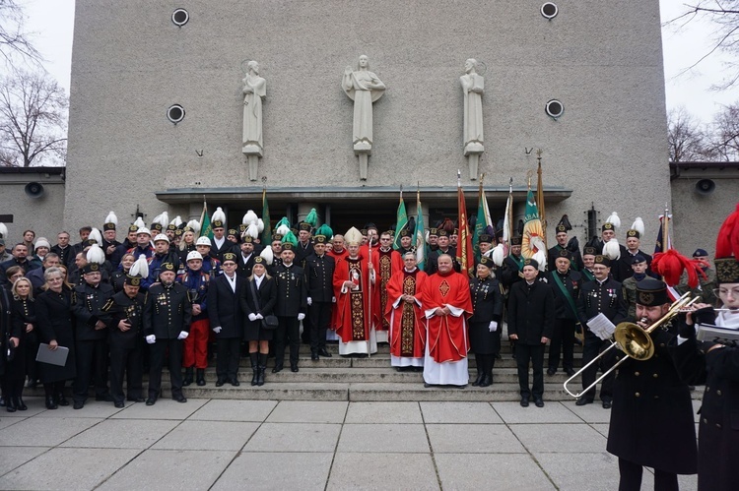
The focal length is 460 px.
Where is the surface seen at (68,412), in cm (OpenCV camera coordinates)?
(-403, 224, 612)

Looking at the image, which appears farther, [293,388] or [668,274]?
[293,388]

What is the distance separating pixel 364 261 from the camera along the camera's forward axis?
8.17 meters

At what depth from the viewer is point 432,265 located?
814 cm

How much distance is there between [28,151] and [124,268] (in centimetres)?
2370

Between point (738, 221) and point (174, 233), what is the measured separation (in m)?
8.64

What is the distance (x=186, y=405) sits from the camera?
635 cm

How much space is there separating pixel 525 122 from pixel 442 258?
651 centimetres

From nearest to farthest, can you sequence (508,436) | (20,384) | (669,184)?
(508,436), (20,384), (669,184)

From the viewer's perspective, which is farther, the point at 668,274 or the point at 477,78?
the point at 477,78

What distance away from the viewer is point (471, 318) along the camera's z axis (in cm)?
698

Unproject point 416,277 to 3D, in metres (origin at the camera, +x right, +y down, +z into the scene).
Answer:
(0.77, 0.54, 7.55)

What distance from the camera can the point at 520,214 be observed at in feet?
38.6

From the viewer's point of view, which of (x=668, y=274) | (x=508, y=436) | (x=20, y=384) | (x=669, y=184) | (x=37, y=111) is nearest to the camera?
(x=668, y=274)

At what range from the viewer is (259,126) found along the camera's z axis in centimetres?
1169

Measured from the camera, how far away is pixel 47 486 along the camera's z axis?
3971 millimetres

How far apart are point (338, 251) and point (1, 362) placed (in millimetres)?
5011

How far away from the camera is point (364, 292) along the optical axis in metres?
7.99

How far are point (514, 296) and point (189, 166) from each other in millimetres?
9096

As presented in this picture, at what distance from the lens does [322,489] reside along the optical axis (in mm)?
3928

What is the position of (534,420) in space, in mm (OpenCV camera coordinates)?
(2068, 2197, 5727)

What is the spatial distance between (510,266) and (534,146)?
5.16 meters

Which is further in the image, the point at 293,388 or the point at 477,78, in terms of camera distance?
the point at 477,78
